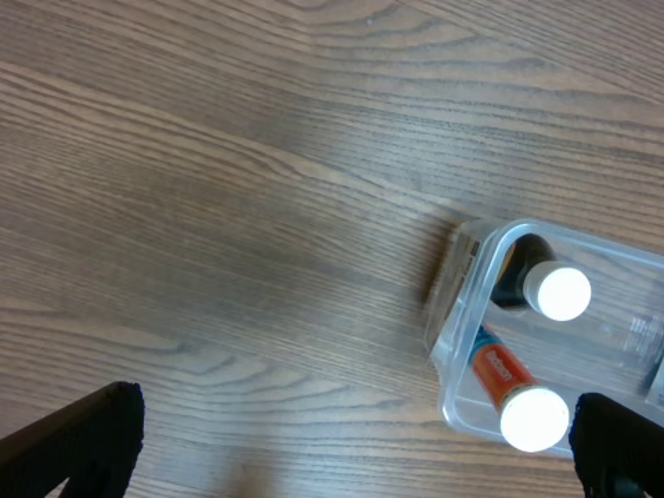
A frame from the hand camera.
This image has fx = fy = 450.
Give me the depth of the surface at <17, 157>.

Roughly 321 millimetres.

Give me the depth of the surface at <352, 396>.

Roughly 362 millimetres.

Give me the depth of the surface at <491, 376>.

Roughly 253 millimetres.

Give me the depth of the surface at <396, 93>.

Roughly 322 millimetres.

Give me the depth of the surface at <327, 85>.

Roughly 319 millimetres.

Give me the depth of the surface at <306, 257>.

Roughly 341 millimetres.

